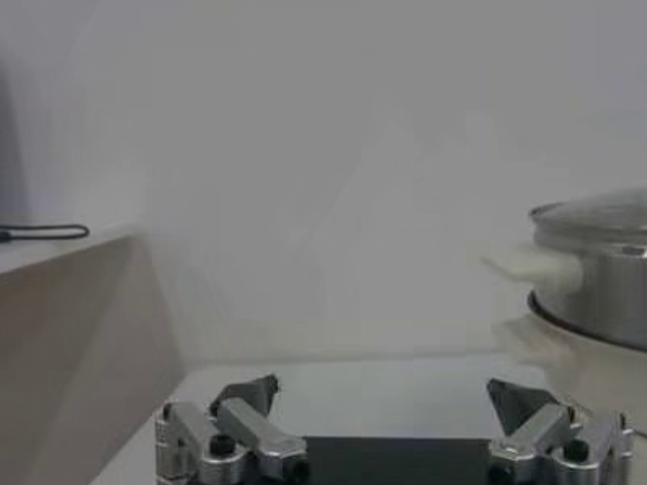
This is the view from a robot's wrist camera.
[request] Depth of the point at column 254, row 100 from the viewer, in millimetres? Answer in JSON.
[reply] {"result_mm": 725}
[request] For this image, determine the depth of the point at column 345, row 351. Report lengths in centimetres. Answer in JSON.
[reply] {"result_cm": 74.4}
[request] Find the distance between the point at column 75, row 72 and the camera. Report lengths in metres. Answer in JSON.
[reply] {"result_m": 0.756}
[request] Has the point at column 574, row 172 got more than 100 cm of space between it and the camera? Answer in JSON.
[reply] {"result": false}
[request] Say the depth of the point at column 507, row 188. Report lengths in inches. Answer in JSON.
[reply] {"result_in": 27.1}
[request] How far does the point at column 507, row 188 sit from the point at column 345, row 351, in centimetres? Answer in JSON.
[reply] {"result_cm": 31.0}
